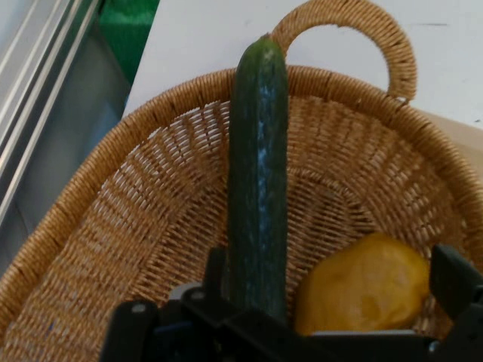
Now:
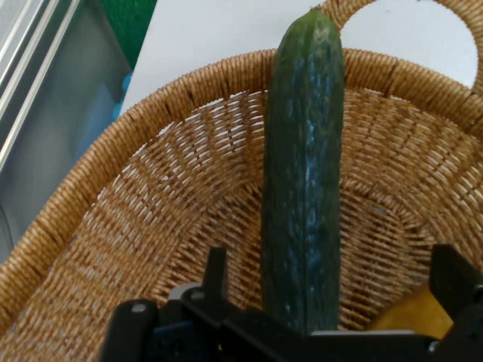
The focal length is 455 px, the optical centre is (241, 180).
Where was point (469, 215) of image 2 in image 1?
[398, 192]
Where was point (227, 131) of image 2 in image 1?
[205, 134]
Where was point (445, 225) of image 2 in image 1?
[379, 201]
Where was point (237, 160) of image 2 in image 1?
[214, 157]
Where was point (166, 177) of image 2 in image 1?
[156, 172]
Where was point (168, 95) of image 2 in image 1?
[155, 106]
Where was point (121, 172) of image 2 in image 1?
[120, 167]
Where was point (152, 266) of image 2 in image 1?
[146, 243]
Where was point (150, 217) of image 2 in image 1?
[144, 204]
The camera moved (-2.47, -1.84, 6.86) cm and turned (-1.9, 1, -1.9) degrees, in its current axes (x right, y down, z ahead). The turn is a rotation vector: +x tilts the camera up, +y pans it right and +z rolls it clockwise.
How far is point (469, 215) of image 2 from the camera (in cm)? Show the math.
Same point in image 1: (398, 192)
Lens distortion: small
With the camera's turn undone = (398, 192) rotated by (1.9, -1, 1.9) degrees = (389, 182)
Parallax in x = 389 − 469 = -80 px
Pixels from centre = 389 − 241 = 148 px
Depth = (focal length × move right − pixels from centre × move ahead) ÷ parallax = (455 × (-2.47) − 148 × 6.86) ÷ (-80) = (-1123.85 − 1015.28) ÷ (-80) = -2139.13 ÷ (-80) = 26.7 cm
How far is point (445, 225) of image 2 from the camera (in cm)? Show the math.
Same point in image 1: (379, 201)
Lens distortion: small
With the camera's turn undone = (379, 201) rotated by (1.9, -1, 1.9) degrees = (370, 190)
Parallax in x = 370 − 445 = -75 px
Pixels from centre = 370 − 241 = 129 px
Depth = (focal length × move right − pixels from centre × move ahead) ÷ parallax = (455 × (-2.47) − 129 × 6.86) ÷ (-75) = (-1123.85 − 884.94) ÷ (-75) = -2008.79 ÷ (-75) = 26.8 cm
